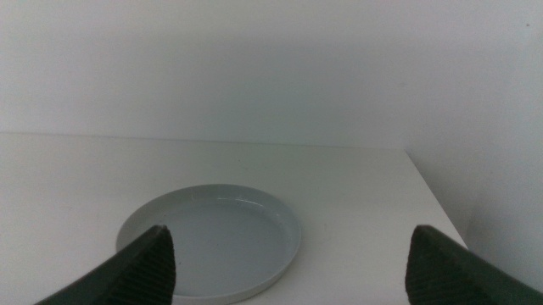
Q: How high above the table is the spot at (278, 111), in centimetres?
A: Around 6.3 centimetres
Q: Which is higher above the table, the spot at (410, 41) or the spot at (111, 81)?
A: The spot at (410, 41)
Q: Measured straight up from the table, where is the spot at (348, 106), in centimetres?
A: Around 7.6 centimetres
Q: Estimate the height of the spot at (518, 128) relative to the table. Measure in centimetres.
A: Around 7.2 centimetres
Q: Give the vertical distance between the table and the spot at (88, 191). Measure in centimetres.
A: Around 0.0 centimetres
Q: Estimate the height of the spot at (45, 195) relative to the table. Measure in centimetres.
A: Around 0.0 centimetres
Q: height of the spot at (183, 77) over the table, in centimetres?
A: Around 11.1 centimetres
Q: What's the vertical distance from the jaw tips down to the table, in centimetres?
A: Around 17.7 centimetres
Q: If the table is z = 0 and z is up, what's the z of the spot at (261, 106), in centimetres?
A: Around 6.9 centimetres
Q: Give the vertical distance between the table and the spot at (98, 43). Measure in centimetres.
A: Around 15.7 centimetres
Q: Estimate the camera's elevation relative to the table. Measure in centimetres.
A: Around 25.4 centimetres
